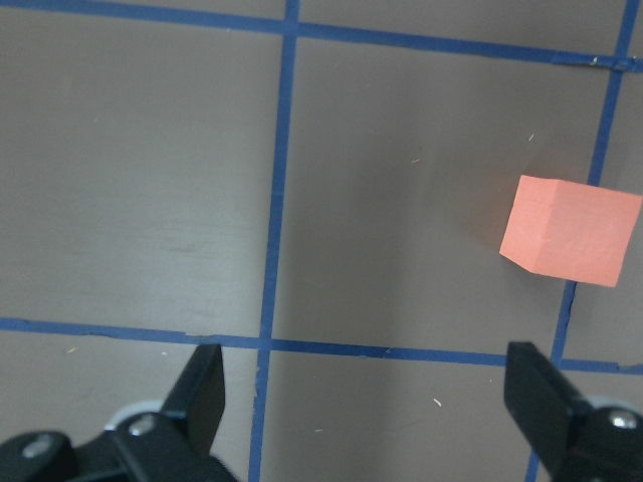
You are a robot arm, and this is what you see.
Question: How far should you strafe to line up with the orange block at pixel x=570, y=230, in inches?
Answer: 5.6 right

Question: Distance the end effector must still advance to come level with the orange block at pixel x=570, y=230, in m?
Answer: 0.159

